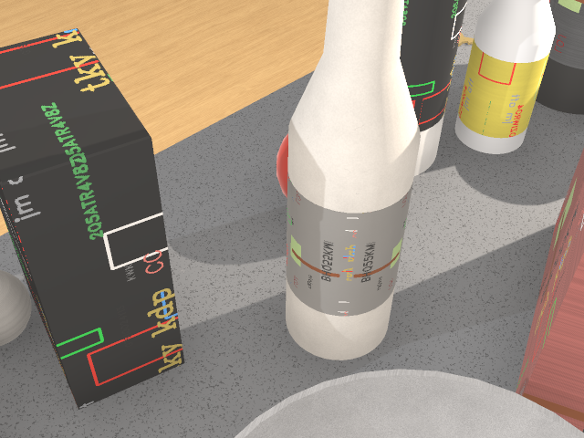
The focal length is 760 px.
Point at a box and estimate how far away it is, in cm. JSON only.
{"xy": [86, 216], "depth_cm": 31.5}
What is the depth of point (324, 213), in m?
0.34
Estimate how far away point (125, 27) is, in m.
2.12
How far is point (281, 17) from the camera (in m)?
2.17
